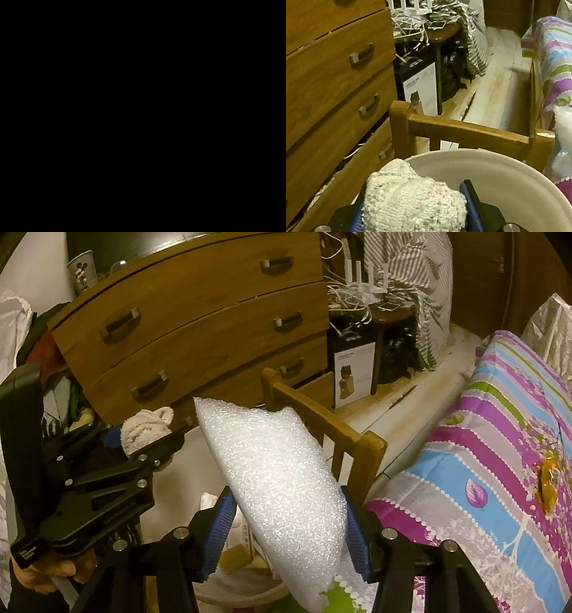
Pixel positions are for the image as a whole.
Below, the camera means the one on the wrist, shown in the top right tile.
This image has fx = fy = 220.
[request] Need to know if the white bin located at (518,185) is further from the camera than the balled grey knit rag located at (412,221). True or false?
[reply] true
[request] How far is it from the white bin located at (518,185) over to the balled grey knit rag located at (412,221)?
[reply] ~20.8 centimetres
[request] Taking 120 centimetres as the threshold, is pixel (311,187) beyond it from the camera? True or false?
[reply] false
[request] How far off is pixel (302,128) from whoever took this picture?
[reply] ~46.8 centimetres
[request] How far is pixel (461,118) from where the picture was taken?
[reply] ~118.1 centimetres
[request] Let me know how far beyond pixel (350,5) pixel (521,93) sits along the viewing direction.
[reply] ~82.9 centimetres
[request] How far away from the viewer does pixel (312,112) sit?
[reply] ~48.9 centimetres
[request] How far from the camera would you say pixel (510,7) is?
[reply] ~226.3 centimetres
